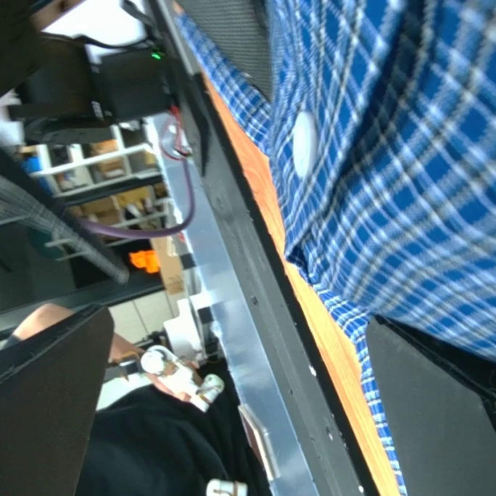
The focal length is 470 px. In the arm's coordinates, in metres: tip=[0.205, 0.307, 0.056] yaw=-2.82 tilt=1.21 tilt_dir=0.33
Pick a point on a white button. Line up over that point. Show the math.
White button: pixel (309, 135)
Where the gripper would land: (386, 266)
Gap right in the image ≈ -0.005 m
Gap up in the image ≈ 0.060 m
Image right, in the arm's axes = (cos(yaw), sin(yaw)) = (cos(-2.82), sin(-2.82)) = (-0.949, -0.316)
Image up, in the arm's axes = (-sin(yaw), cos(yaw)) = (0.316, -0.949)
Move = gap right · image right + gap up · image up = -0.005 · (-0.949, -0.316) + 0.060 · (0.316, -0.949) = (0.024, -0.055) m
New position = tip + move = (0.205, 0.307) + (0.024, -0.055) = (0.229, 0.252) m
Length of the move = √(0.024² + (-0.055)²) = 0.060 m
Lined up to begin with (within 0.02 m)? 0.060 ≥ 0.02, so no
